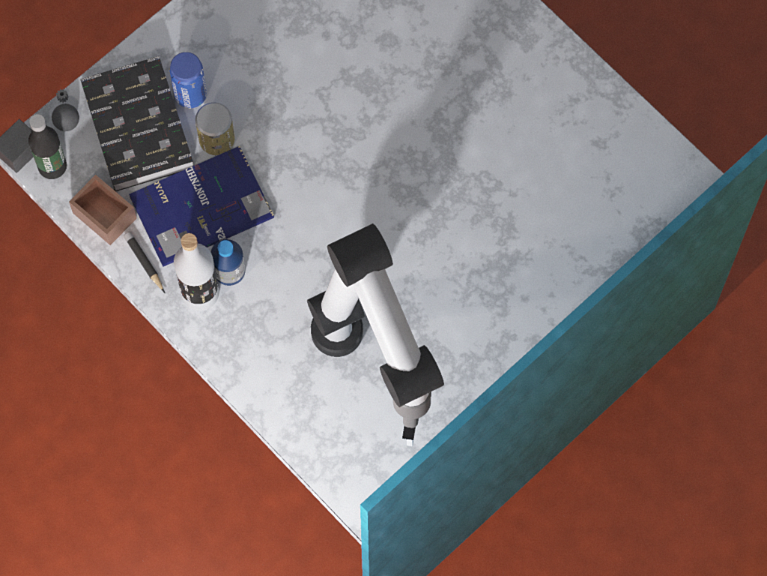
### Can you tell how far the spot at (x=147, y=65) is from the camera?
5.03 m

### What's the camera depth reading for the bottle near (x=195, y=274)?
4.70 m

### What distance is the jar near (x=188, y=79) from the camera at?
4.90 m

